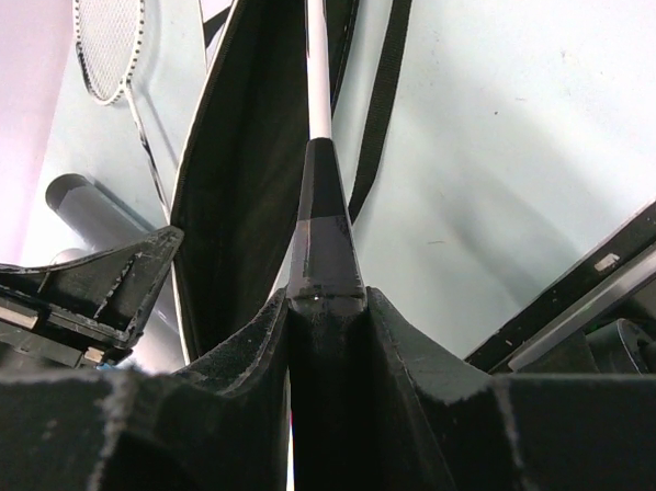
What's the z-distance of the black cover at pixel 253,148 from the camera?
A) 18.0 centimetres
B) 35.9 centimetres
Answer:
B
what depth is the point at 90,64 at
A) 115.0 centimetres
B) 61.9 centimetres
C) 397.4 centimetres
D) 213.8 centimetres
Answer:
B
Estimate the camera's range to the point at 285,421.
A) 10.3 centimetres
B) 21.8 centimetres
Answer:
A
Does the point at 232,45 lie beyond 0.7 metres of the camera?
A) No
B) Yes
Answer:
A
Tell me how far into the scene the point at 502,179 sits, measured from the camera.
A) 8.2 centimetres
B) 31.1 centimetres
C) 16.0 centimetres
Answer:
B
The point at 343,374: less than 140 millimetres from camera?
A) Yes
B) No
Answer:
A
